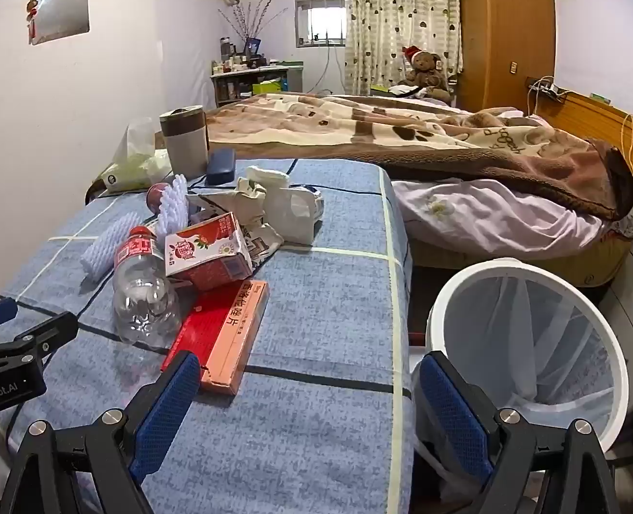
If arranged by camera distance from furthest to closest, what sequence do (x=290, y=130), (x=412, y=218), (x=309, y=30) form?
(x=309, y=30) → (x=290, y=130) → (x=412, y=218)

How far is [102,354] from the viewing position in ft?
0.682

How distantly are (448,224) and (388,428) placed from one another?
0.522 meters

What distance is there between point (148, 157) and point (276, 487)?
58.1 cm

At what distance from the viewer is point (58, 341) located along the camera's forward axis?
0.122m

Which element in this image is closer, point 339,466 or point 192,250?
point 339,466

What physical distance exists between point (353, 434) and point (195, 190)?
0.445m

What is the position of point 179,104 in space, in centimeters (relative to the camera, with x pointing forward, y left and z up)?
(186.0, 101.8, 116.8)

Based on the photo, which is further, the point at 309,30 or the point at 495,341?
the point at 309,30

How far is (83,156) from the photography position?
44.72 inches

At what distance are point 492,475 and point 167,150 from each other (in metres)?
0.605

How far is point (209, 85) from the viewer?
217.2 centimetres

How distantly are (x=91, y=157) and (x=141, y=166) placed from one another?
1.184m

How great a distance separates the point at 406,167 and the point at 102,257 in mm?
599

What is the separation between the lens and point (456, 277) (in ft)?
0.909

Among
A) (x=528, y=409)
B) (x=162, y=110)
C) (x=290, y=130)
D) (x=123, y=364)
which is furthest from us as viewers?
(x=162, y=110)

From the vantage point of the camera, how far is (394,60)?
7.142 feet

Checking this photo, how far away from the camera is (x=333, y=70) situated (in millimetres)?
2388

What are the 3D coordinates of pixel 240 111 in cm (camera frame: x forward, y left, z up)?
(122.9, 34.7, 67.9)

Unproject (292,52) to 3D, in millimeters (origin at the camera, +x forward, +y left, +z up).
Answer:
(2338, 208, 1960)

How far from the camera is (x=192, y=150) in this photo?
494 millimetres

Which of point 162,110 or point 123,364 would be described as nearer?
point 123,364

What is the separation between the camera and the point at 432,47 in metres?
2.007
